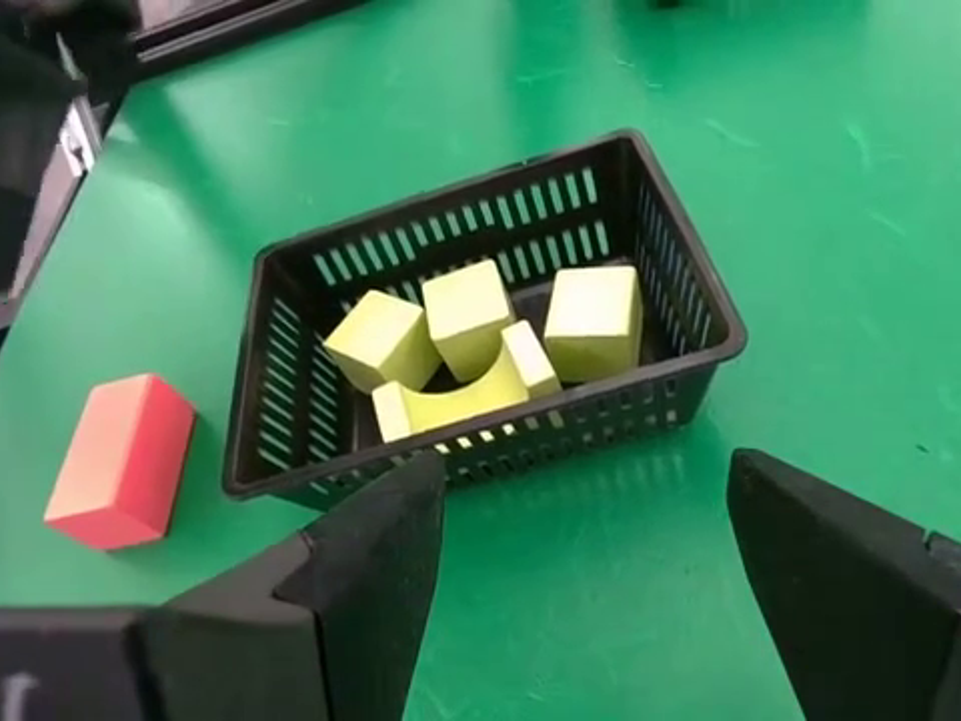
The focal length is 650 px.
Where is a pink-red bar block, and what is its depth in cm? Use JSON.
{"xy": [109, 509], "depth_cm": 22.6}
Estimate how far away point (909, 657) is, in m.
0.06
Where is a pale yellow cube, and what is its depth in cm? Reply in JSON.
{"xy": [381, 347], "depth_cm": 22.3}
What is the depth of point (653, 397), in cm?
18.8
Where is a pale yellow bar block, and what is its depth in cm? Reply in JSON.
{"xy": [465, 297], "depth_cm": 23.2}
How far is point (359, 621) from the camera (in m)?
0.07
